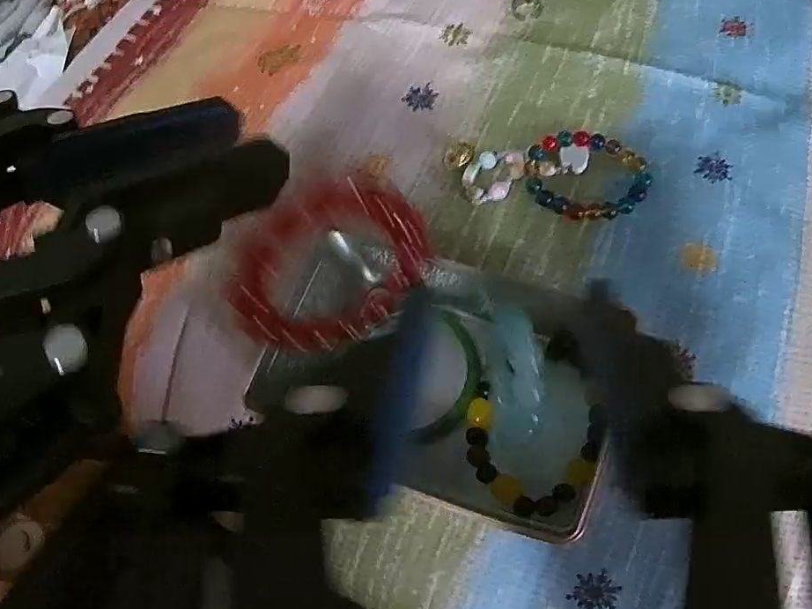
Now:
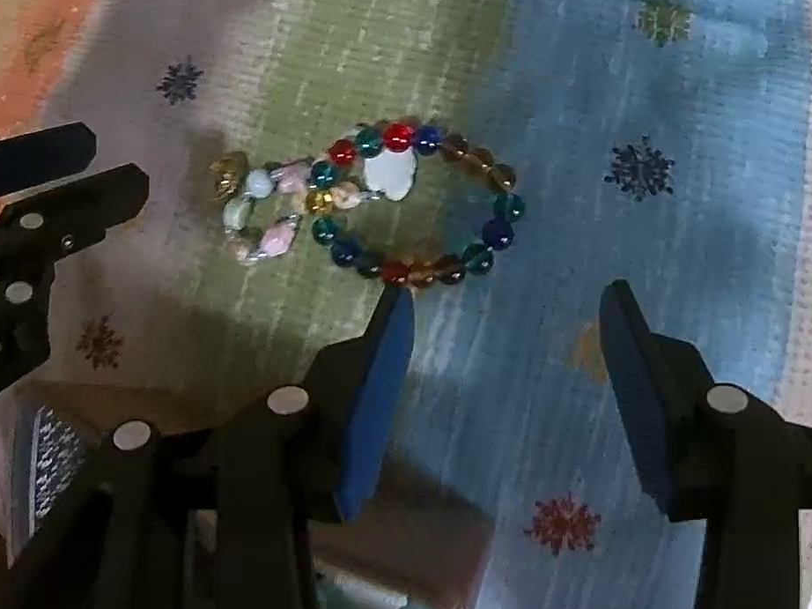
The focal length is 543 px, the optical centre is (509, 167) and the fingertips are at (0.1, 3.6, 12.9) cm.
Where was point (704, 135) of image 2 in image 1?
[749, 152]
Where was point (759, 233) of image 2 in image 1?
[781, 204]
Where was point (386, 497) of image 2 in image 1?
[552, 356]
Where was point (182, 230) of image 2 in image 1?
[422, 184]
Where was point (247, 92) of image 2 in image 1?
[475, 109]
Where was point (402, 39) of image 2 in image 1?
[577, 90]
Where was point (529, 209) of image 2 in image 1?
[654, 182]
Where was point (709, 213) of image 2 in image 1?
[753, 192]
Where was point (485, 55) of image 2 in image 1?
[627, 104]
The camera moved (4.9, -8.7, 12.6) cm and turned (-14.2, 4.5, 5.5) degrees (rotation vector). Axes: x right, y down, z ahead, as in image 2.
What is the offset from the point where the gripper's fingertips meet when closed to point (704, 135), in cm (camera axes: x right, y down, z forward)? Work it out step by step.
In image 1: (749, 152)
Lens distortion: significant, but it mostly cancels in the depth
Without the rotation = (749, 152) rotated by (14.2, -4.5, -5.5) degrees = (700, -5)
Parallax in y = -5 - 135 = -140 px
Pixels from centre = -5 - 167 = -172 px
Depth = (focal length * move down - pixels from centre * move ahead) / parallax = (543 * (-8.7) - (-172) * 12.6) / (-140) = (-4724.1 - (-2167.2)) / (-140) = -2556.9 / (-140) = 18.3 cm
Right of the camera ~ 6.8 cm
Down from the camera ~ -1.1 cm
Offset = (right, down, depth) - fingertips = (6.8, -1.1, 18.3) - (0.1, 3.6, 12.9) = (6.7, -4.7, 5.4) cm
If I closed now, would that point be between the fingertips? no
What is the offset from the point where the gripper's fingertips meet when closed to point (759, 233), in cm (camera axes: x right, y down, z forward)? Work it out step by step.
In image 1: (781, 204)
Lens distortion: significant, but it mostly cancels in the depth
Without the rotation = (781, 204) rotated by (14.2, -4.5, -5.5) degrees = (730, 45)
Parallax in y = 45 - 233 = -188 px
Pixels from centre = 45 - 167 = -122 px
Depth = (focal length * move down - pixels from centre * move ahead) / parallax = (543 * (-8.7) - (-122) * 12.6) / (-188) = (-4724.1 - (-1537.2)) / (-188) = -3186.9 / (-188) = 17.0 cm
Right of the camera ~ 8.6 cm
Down from the camera ~ 2.2 cm
Offset = (right, down, depth) - fingertips = (8.6, 2.2, 17.0) - (0.1, 3.6, 12.9) = (8.5, -1.4, 4.1) cm
If I closed now, would that point be between the fingertips? no
